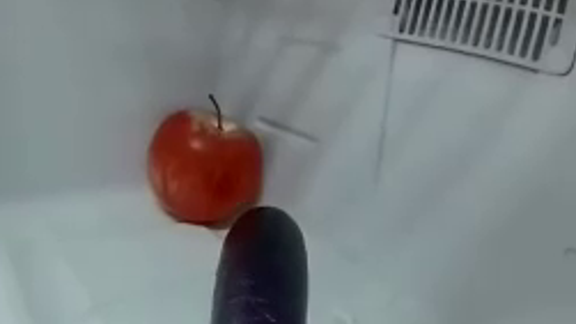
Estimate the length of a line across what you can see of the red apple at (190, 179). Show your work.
Actual size ≈ 7.8 cm
Opposite edges: (162, 208), (243, 127)
Size in the image = √((243 − 162)² + (208 − 127)²) = 115 px
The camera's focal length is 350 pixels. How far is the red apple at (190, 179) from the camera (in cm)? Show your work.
Depth = focal length × actual size / size in the image = 350 × 7.8 / 115 = 23.7 cm
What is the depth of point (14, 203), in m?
0.205
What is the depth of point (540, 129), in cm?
12.7
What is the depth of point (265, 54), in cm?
24.0
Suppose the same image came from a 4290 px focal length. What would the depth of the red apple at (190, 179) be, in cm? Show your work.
Depth = focal length × actual size / size in the image = 4290 × 7.8 / 115 = 291.0 cm
